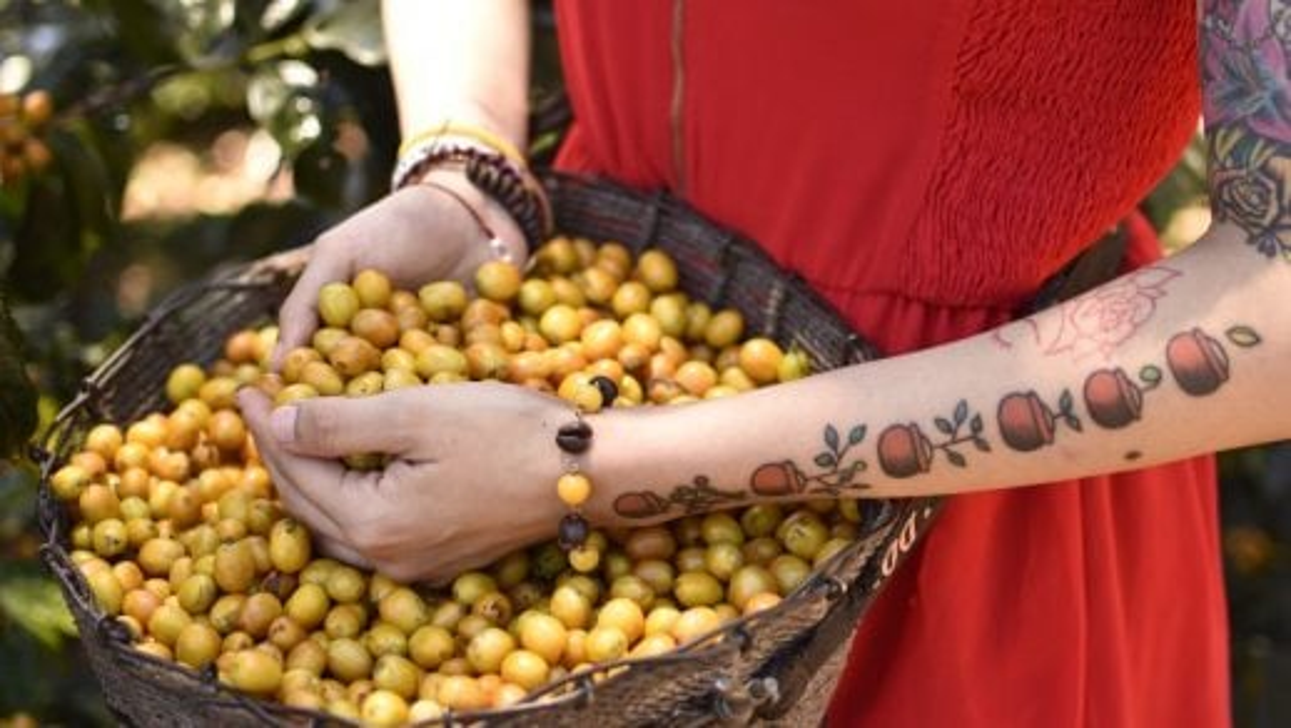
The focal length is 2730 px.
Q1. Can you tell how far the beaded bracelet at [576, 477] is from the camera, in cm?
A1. 90.8

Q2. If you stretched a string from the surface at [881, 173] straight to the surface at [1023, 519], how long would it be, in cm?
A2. 13.9

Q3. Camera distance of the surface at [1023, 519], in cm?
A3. 100.3

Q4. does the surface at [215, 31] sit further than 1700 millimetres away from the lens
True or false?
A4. False

